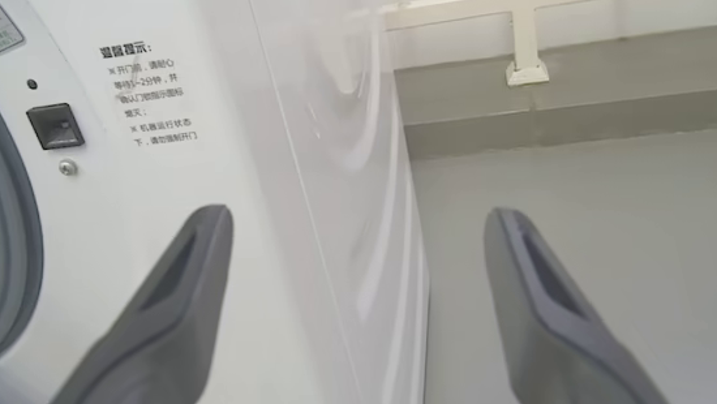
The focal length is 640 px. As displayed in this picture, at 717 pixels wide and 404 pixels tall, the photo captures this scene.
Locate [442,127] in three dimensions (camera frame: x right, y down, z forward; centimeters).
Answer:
(14.6, -13.4, 114.2)

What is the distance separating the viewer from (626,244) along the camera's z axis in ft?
2.88

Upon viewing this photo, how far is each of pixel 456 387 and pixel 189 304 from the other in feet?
2.25

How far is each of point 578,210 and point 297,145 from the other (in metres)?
0.72

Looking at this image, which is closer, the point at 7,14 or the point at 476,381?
the point at 7,14

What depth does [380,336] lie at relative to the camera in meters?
0.50

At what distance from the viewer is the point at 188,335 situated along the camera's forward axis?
0.08 metres

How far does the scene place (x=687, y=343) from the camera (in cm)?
71.8

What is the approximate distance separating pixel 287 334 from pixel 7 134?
0.561 feet

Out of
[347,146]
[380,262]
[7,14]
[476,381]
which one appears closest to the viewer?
[7,14]

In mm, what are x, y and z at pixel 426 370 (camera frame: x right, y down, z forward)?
(78, 198, 759)

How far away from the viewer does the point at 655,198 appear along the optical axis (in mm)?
950

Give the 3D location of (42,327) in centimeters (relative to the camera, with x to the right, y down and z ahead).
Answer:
(-19.0, 7.5, 37.7)

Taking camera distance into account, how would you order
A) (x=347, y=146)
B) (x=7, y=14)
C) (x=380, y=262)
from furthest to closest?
(x=380, y=262) > (x=347, y=146) > (x=7, y=14)

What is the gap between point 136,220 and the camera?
11.93 inches

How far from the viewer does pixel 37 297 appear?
366 mm

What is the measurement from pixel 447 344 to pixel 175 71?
609 mm

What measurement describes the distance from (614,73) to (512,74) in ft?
0.59

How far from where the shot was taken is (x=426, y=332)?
812 mm

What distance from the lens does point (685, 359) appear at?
70.0cm

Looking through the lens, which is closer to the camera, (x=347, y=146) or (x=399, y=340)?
(x=347, y=146)

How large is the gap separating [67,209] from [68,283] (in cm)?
5.2
